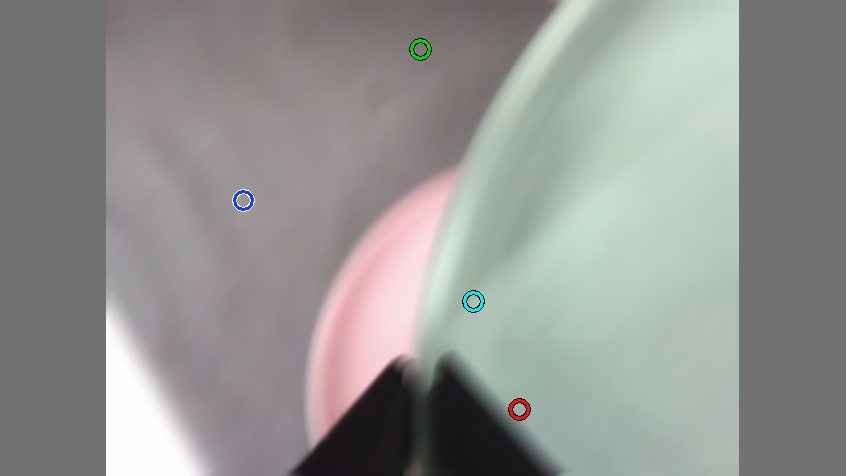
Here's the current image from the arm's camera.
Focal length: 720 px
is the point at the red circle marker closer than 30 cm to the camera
Yes.
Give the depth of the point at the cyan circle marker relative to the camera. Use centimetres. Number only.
12.7
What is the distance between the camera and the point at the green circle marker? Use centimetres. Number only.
34.3
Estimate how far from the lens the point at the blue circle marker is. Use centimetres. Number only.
33.5
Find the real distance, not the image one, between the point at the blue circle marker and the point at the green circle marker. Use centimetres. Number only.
11.0
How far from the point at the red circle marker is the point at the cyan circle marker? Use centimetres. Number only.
2.7
